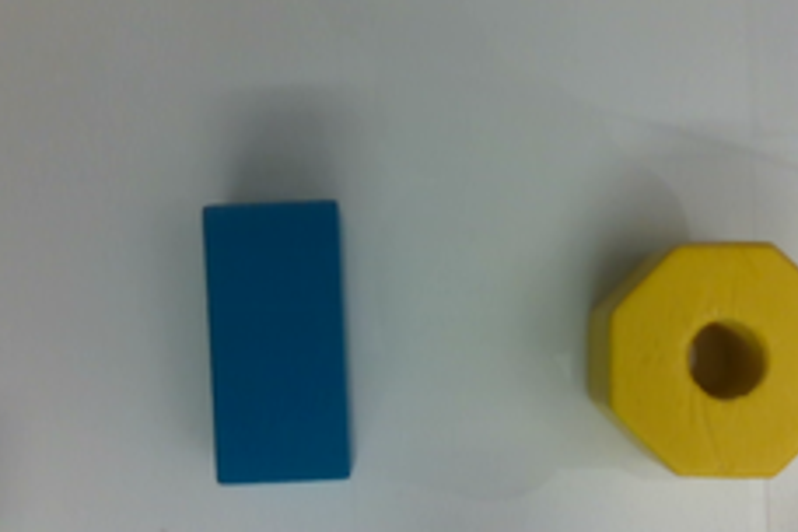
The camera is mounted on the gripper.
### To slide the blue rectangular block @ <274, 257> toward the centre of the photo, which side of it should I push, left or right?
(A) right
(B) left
(B) left

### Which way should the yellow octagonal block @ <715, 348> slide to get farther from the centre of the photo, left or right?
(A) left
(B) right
(B) right

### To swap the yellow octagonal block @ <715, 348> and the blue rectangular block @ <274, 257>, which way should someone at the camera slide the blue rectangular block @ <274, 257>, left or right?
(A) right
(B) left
(A) right

